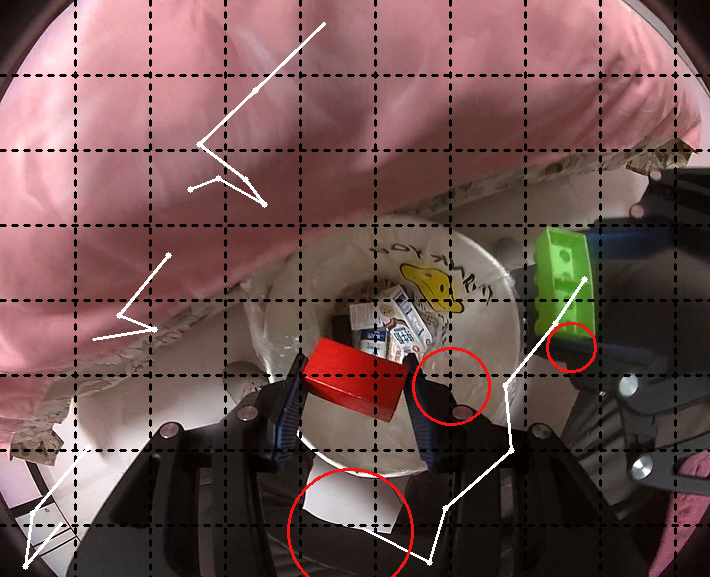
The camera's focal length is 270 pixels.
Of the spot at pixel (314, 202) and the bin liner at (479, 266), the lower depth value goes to the spot at pixel (314, 202).
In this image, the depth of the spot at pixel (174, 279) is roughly ten centimetres.
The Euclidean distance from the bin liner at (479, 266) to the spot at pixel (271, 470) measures twenty-six centimetres.
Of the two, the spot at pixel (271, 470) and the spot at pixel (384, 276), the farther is the spot at pixel (384, 276).
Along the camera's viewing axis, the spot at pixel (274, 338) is twenty-three centimetres out.
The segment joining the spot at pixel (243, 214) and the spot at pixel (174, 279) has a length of five centimetres.
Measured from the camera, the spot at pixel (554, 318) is eight centimetres away.
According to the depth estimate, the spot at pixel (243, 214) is nine centimetres from the camera.
